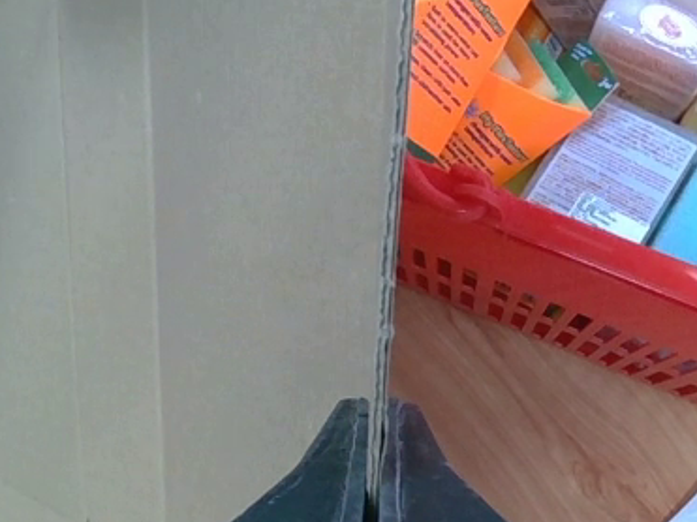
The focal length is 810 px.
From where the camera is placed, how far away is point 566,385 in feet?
1.643

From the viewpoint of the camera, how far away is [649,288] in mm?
284

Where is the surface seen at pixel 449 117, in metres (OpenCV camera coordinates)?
(0.049, -0.069, 0.395)

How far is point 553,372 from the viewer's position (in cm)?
50.4

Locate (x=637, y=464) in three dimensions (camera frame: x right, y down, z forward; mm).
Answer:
(179, 126, 483)

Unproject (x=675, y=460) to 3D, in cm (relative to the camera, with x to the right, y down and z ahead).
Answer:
(20.2, 12.3, 48.2)

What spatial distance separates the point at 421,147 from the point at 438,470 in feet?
0.979

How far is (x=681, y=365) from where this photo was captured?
40.2 cm

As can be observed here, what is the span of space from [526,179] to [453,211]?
16.4 cm

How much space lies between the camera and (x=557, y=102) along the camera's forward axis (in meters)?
0.424

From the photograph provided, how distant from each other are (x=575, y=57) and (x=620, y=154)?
5.9 cm

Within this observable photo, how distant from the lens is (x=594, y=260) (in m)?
0.288

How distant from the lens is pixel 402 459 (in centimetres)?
10.8

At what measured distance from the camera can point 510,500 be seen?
1.575 ft

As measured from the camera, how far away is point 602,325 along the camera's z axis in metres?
0.391

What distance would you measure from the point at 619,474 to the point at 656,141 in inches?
7.90
